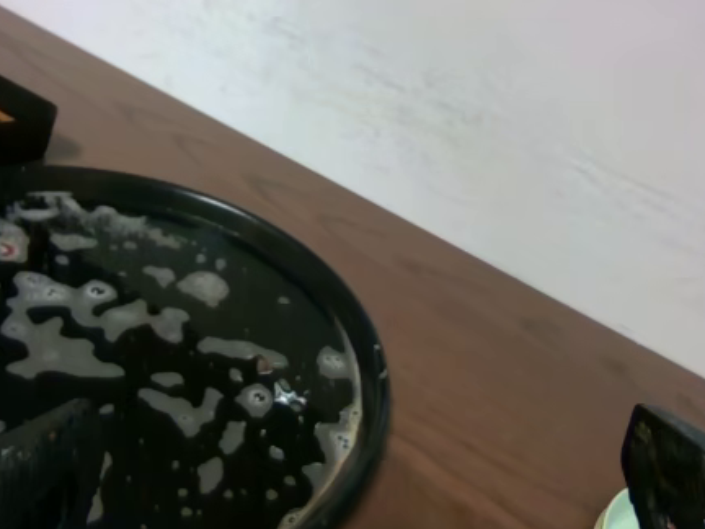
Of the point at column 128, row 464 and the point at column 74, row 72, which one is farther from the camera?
point at column 74, row 72
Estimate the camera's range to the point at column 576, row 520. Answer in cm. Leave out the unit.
33.9
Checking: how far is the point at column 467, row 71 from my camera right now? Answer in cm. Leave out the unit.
56.2
